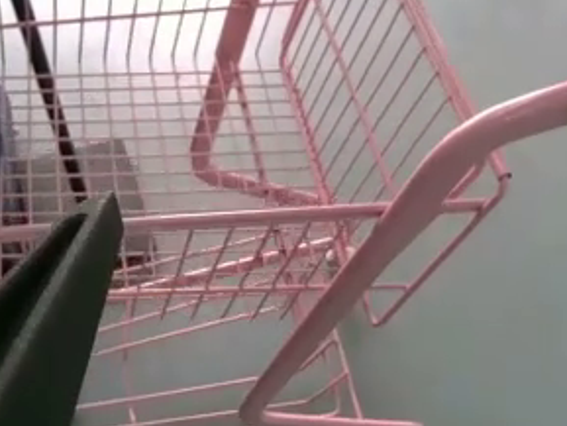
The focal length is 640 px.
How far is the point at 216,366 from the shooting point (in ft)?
3.69

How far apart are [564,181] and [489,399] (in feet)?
1.96

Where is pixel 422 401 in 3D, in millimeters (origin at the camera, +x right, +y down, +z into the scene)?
(252, 343, 1146)

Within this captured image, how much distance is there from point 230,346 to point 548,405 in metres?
0.60

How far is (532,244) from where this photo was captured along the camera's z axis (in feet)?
4.50

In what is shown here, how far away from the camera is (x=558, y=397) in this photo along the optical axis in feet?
3.85

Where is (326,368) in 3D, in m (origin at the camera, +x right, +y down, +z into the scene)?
(0.078, 0.280, 1.146)

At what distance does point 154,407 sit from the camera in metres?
1.08

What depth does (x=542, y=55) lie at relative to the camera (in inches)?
71.92

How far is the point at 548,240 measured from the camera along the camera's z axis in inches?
54.35

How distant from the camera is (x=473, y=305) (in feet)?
4.16

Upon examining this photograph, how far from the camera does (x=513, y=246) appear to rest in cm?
136.3

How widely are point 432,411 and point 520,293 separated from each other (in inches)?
13.09

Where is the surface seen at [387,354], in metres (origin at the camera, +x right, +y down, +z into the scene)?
(0.195, 0.265, 1.189)

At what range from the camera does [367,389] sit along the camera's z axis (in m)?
1.15

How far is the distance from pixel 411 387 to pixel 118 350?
1.718 ft
